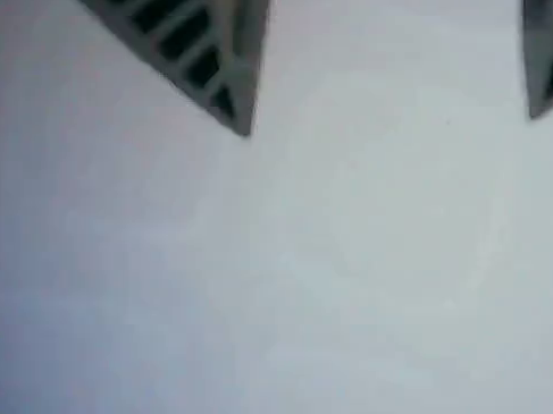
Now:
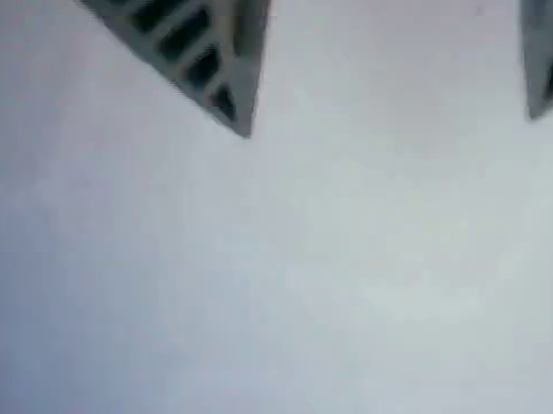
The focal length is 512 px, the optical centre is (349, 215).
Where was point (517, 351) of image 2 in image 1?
[467, 282]
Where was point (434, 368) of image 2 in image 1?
[419, 292]
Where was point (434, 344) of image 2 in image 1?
[419, 278]
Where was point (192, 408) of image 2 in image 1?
[276, 316]
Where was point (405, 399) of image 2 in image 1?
[402, 310]
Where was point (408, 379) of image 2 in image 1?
[404, 298]
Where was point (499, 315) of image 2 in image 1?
[458, 261]
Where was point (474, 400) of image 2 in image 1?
[441, 310]
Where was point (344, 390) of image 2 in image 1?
[366, 305]
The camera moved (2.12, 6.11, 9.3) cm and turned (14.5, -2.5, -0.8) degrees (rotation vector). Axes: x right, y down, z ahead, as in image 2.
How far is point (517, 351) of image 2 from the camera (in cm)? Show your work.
Same point in image 1: (467, 282)
Lens distortion: small
Corrected for the turn = (467, 282) rotated by (-14.5, 2.5, 0.8) degrees = (498, 425)
Parallax in y = 425 - 351 = 74 px
Pixels from centre = 425 - 215 = 210 px
Depth = (focal length * move down - pixels from centre * move ahead) / parallax = (512 * 6.11 - 210 * 9.3) / 74 = (3128.32 - 1953) / 74 = 1175.32 / 74 = 15.9 cm
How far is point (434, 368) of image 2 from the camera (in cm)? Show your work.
Same point in image 1: (419, 292)
Lens distortion: small
Corrected for the turn = (419, 292) rotated by (-14.5, 2.5, 0.8) degrees = (446, 435)
Parallax in y = 435 - 368 = 67 px
Pixels from centre = 435 - 215 = 220 px
Depth = (focal length * move down - pixels from centre * move ahead) / parallax = (512 * 6.11 - 220 * 9.3) / 67 = (3128.32 - 2046) / 67 = 1082.32 / 67 = 16.2 cm
